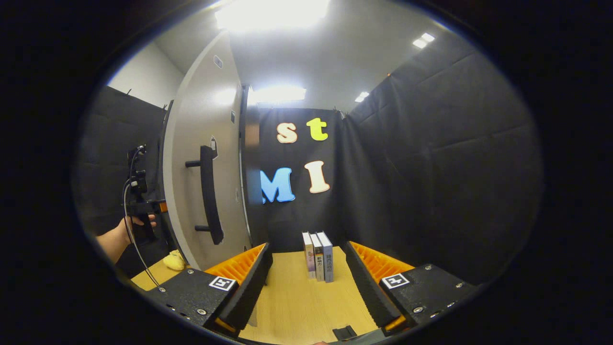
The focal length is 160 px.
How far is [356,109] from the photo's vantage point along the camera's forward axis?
44.12 inches

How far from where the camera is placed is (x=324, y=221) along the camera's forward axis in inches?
43.24

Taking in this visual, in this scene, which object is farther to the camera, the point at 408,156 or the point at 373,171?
the point at 373,171

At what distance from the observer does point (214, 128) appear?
0.831 feet

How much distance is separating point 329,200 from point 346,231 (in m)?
0.302

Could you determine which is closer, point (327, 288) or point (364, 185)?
point (327, 288)

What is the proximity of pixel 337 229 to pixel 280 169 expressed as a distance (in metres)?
0.689

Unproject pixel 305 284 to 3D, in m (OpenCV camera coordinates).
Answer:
(-0.009, 0.504, 0.483)

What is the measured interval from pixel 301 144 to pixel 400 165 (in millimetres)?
815

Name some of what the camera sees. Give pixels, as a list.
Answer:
- wooden table (296,302)
- open door (200,158)

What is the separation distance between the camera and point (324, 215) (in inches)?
43.70

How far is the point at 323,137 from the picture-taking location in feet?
4.327

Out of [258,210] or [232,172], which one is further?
[258,210]

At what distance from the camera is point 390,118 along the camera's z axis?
727mm

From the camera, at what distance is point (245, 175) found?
0.449 meters

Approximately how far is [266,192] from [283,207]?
0.594ft

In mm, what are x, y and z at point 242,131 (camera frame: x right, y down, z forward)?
(-209, -164, 442)

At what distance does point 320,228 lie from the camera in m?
1.082
